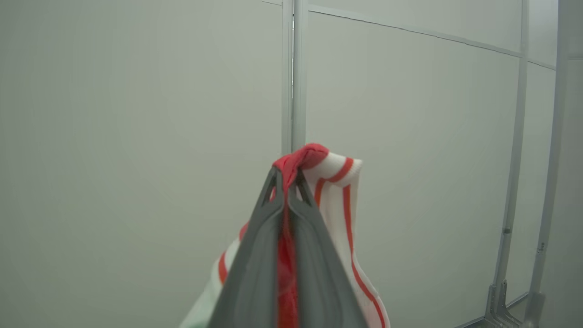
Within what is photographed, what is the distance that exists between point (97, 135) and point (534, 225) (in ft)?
5.058

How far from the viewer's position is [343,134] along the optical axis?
0.632 meters

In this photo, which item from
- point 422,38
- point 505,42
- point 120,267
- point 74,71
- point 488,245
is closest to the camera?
point 74,71

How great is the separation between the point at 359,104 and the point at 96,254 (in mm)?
756

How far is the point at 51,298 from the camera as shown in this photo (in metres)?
0.467

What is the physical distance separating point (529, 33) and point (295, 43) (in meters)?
0.850

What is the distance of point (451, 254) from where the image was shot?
2.654 ft

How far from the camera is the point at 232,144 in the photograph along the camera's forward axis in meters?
0.559

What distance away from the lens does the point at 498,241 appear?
2.857ft

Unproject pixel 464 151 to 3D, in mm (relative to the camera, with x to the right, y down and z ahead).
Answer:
(614, -25, 765)

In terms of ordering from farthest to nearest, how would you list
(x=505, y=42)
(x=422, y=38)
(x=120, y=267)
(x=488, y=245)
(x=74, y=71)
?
1. (x=488, y=245)
2. (x=505, y=42)
3. (x=422, y=38)
4. (x=120, y=267)
5. (x=74, y=71)

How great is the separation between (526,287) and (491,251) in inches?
11.65

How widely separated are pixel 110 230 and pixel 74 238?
7.6cm

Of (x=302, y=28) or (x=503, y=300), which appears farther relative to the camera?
(x=503, y=300)

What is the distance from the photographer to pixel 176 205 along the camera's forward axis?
534 millimetres

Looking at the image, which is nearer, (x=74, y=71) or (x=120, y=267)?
(x=74, y=71)

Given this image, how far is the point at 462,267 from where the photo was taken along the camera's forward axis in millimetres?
831

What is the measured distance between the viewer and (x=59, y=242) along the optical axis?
1.528 ft

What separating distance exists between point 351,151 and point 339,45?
295 millimetres

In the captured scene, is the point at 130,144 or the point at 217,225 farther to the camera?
the point at 217,225

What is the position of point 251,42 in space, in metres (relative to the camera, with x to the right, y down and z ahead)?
(-0.095, -0.287, 0.545)

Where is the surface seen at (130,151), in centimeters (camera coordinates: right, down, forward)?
(-36.0, -1.6, 49.4)

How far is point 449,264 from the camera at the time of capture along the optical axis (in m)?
0.812
